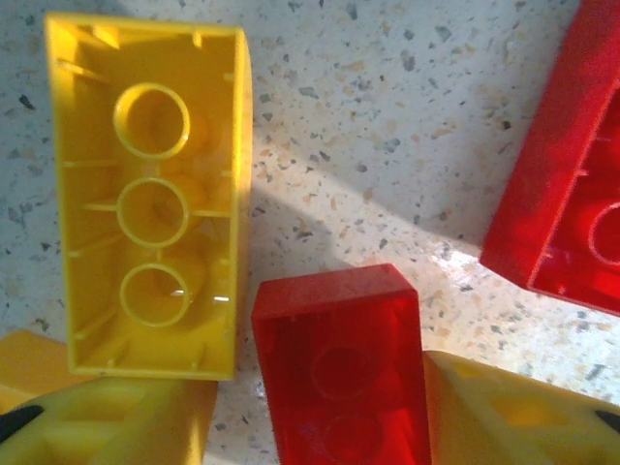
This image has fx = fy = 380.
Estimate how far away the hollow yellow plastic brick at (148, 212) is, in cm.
6.9
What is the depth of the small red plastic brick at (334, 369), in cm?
7.7
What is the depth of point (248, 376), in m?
0.098
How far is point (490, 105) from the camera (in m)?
0.087
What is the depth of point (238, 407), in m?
0.100
